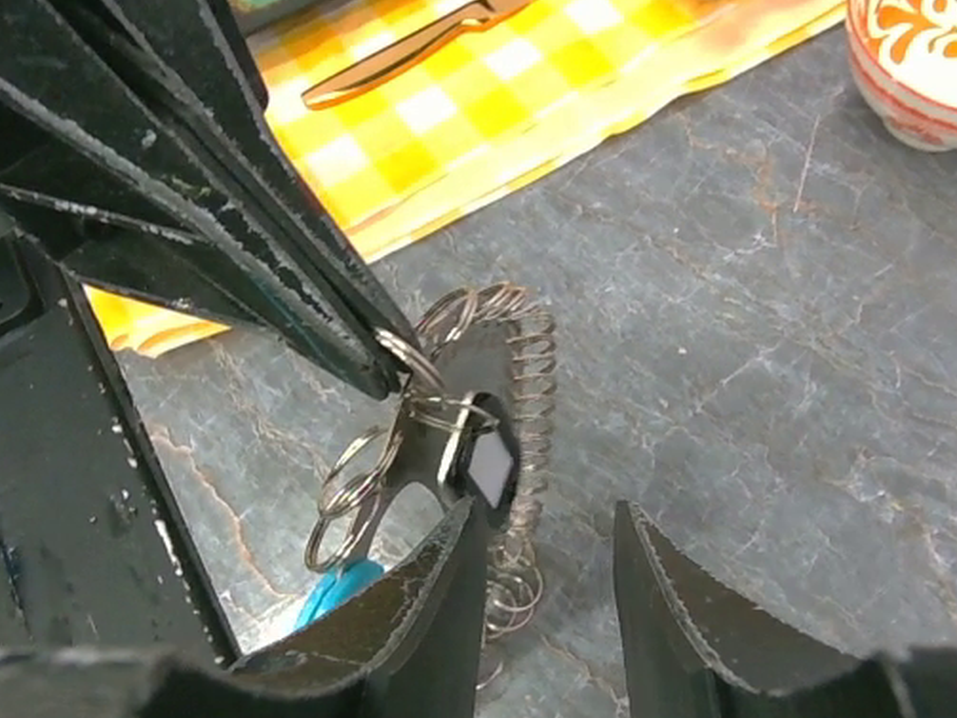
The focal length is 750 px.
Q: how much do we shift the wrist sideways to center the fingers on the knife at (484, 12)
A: 36 mm left
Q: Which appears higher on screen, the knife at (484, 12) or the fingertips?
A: the knife at (484, 12)
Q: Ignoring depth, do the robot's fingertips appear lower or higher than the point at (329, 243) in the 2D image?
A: lower
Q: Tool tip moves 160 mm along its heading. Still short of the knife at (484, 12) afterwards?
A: yes
